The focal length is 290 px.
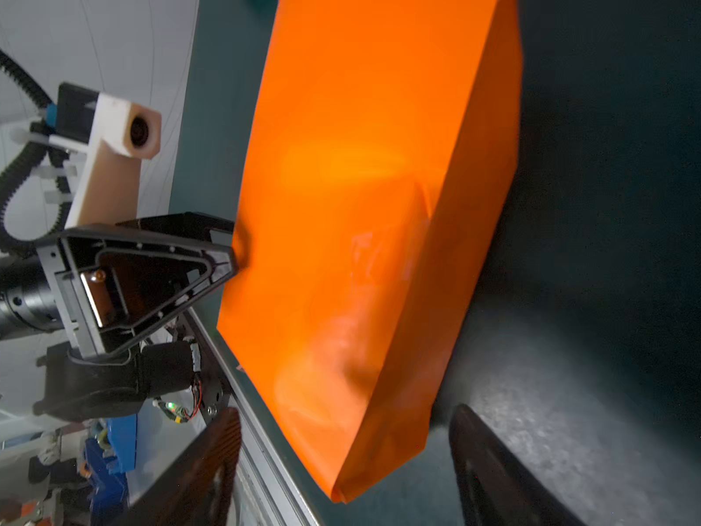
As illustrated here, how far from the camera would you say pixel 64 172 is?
18.7 centimetres

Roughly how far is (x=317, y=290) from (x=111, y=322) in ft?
0.389

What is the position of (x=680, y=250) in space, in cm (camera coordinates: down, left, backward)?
(-0.4, -12.0, -11.0)

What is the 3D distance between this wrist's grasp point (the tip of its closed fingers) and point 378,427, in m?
0.043

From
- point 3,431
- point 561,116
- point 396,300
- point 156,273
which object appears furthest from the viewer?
point 3,431

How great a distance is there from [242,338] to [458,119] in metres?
0.154

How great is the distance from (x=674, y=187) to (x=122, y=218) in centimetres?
28.5

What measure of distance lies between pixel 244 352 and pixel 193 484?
0.105m

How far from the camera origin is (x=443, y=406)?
0.170 m

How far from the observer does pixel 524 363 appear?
14.3cm

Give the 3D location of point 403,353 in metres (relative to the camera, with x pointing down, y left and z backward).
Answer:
(0.034, -0.021, -0.120)

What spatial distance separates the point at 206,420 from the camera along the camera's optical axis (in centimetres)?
37.6

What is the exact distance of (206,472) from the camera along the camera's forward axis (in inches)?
3.05

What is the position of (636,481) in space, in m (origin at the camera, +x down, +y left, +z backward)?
(0.078, -0.108, -0.117)

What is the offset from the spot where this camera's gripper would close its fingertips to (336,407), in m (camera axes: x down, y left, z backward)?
(0.009, 0.002, -0.029)

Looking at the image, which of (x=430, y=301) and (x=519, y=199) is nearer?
(x=430, y=301)

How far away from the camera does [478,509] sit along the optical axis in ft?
0.239

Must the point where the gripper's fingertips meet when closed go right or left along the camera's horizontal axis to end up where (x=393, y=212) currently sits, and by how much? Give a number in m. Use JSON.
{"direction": "right", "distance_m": 0.018}

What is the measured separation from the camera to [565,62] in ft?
0.442

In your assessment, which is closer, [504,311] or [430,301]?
[430,301]

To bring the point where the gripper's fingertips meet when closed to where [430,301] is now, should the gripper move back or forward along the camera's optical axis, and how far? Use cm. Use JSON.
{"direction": "forward", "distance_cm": 2.5}

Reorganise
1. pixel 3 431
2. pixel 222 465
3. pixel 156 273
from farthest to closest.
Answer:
pixel 3 431 → pixel 156 273 → pixel 222 465

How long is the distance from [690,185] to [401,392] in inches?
5.13

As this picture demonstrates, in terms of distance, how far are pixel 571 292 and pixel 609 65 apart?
9.1 cm

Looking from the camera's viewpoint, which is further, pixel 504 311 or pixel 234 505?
pixel 234 505

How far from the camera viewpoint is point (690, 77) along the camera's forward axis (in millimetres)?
109

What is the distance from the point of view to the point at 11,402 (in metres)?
0.267
